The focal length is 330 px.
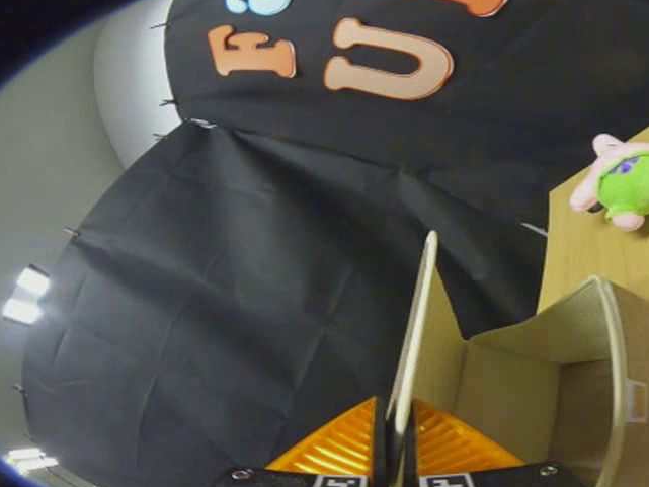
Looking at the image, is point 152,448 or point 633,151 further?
point 152,448

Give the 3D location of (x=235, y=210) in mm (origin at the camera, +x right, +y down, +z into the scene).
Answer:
(-248, -109, 895)

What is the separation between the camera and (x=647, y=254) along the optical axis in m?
0.26

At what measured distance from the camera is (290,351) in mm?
759

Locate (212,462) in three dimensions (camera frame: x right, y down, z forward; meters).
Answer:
(-0.317, 0.583, 0.611)

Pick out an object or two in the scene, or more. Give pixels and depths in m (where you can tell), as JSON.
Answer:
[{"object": "storage box", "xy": [610, 383]}, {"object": "pink-and-green plush toy", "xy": [638, 180], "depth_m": 0.250}]

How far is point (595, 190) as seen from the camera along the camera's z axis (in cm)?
31.5

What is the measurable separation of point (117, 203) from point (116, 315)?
0.37 metres

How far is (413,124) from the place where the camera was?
71.8 centimetres

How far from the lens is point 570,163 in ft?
1.92

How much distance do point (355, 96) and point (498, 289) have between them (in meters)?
0.69

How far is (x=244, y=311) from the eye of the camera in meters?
0.79

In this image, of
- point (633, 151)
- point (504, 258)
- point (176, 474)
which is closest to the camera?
point (633, 151)

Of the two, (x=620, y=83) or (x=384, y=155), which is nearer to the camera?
(x=620, y=83)

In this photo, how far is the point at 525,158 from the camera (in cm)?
64.6

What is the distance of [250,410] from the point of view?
2.252 feet

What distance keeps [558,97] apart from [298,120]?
2.113ft

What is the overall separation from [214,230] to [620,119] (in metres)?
0.99
